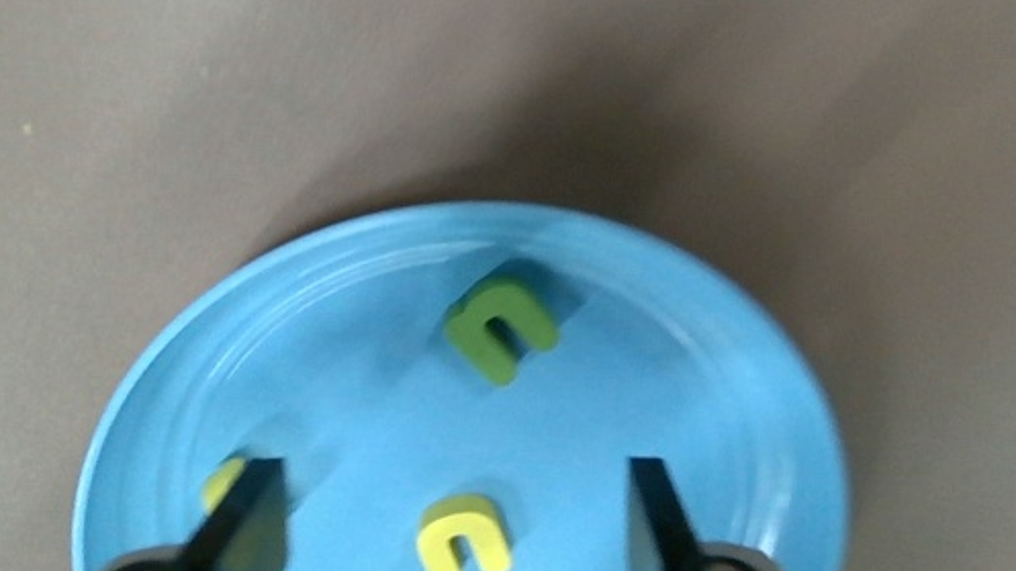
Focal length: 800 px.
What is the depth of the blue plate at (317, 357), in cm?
19.7
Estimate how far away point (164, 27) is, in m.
0.19
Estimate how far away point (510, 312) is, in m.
0.20
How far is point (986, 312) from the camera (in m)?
0.22
